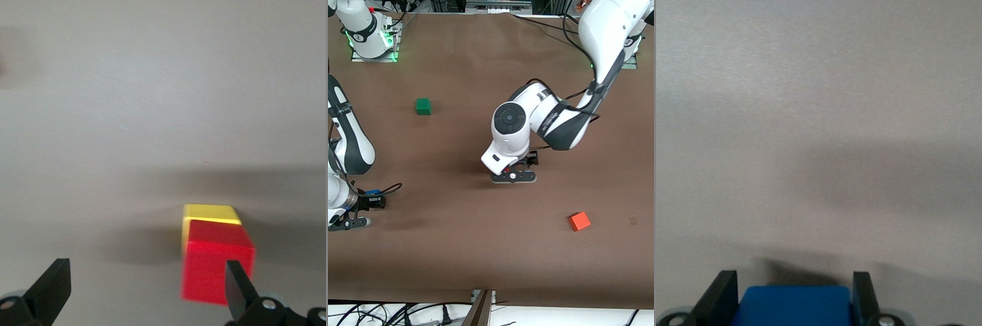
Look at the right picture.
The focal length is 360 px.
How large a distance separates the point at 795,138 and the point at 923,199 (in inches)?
2.57

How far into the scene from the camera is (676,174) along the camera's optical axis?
0.176 meters

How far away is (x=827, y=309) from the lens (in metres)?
0.145

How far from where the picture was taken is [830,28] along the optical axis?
15.9 cm

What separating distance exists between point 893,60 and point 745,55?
0.222ft

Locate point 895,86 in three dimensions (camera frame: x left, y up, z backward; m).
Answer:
(-0.034, 0.034, -0.159)

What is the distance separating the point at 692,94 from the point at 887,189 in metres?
0.102

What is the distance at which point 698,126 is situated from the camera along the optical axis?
17.2 cm

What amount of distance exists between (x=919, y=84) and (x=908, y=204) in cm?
5.5

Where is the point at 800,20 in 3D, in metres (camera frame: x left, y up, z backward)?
(0.008, 0.064, -0.160)

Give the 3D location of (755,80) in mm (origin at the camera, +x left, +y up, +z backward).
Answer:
(30, 39, -166)

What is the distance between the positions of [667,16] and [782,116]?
72 mm

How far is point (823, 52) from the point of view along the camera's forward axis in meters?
0.161

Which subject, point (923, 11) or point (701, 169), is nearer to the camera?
point (923, 11)

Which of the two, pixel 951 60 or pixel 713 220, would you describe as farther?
pixel 713 220

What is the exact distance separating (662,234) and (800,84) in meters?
0.103

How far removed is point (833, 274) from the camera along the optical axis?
174 mm

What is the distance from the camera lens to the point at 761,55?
164mm

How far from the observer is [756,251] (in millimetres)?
177

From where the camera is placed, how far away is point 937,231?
166 millimetres
